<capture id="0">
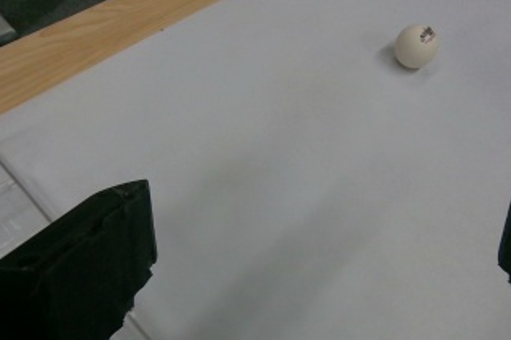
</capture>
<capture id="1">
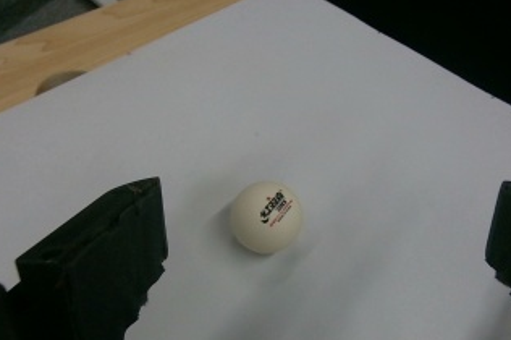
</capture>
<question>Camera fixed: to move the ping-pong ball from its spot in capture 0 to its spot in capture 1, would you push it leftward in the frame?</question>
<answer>Yes</answer>
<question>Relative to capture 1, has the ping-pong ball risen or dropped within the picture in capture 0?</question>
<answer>Risen</answer>
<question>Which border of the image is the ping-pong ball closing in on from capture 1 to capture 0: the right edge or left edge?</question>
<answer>Right edge</answer>
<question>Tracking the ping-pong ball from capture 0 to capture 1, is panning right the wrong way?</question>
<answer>Yes</answer>
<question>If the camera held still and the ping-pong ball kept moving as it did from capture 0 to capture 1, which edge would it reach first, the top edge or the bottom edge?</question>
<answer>The bottom edge</answer>
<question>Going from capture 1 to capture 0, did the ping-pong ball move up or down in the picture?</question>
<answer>Up</answer>
